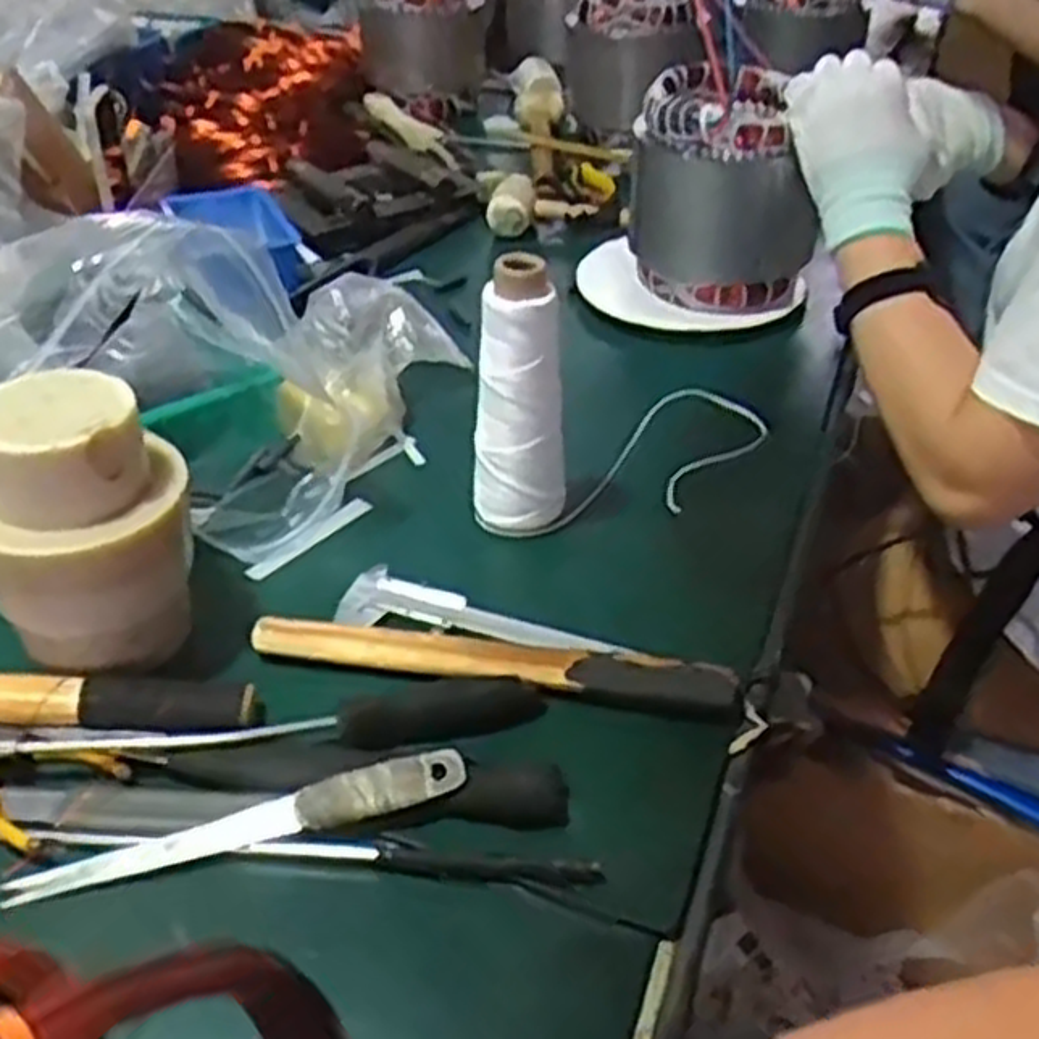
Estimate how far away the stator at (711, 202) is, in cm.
94.3
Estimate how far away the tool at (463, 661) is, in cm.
59.5
